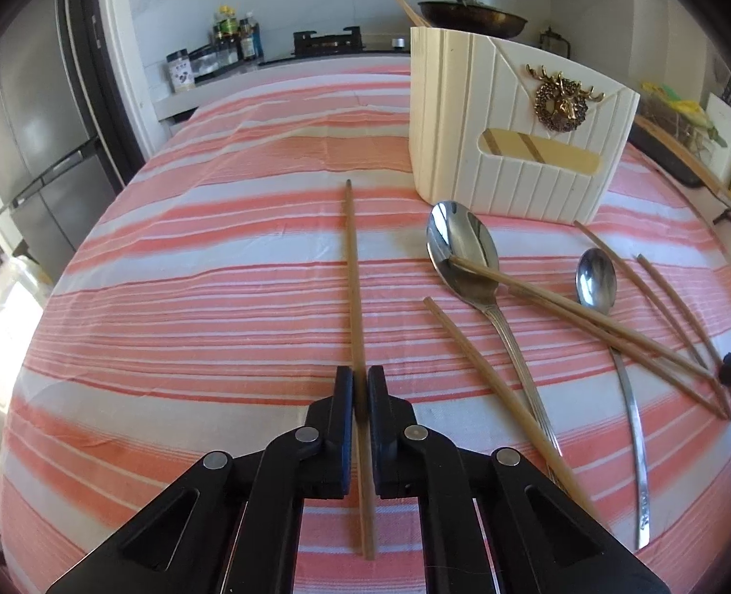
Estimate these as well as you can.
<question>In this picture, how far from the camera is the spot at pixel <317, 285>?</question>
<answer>I'd estimate 16.1cm.</answer>
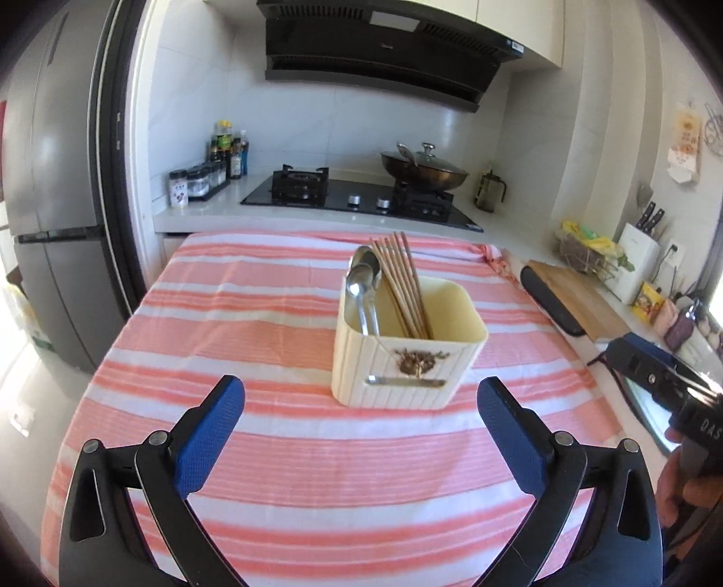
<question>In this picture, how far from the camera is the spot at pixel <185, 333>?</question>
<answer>I'd estimate 37.8cm.</answer>
